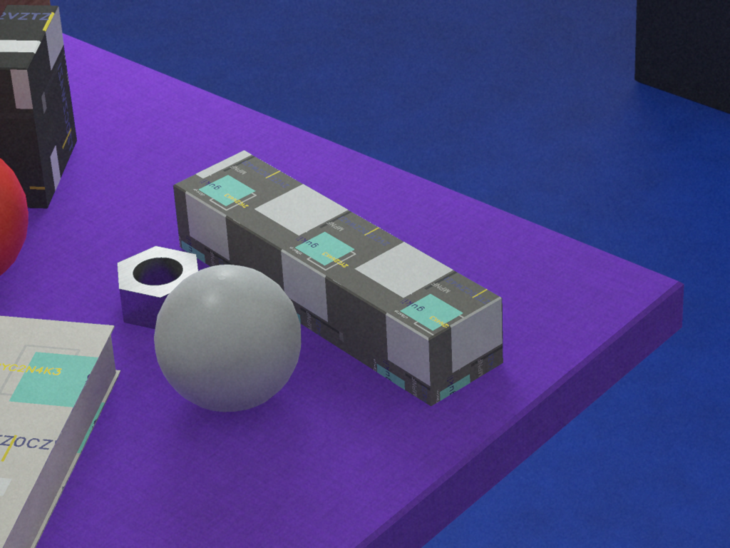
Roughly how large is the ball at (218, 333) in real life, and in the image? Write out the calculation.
Actual span ~ 6.5 cm
Endpoints: (162, 305), (293, 371)
Apparent span = sqrt((293 - 162)**2 + (371 - 305)**2) = 147 px
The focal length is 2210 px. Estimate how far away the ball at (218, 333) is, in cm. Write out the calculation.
Distance from the camera = focal length * actual span / apparent span = 2210 * 6.5 / 147 = 97.7 cm
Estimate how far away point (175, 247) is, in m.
1.128
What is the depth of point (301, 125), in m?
2.638
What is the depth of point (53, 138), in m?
1.171
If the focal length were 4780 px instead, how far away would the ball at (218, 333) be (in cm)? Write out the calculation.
Distance from the camera = focal length * actual span / apparent span = 4780 * 6.5 / 147 = 211.4 cm
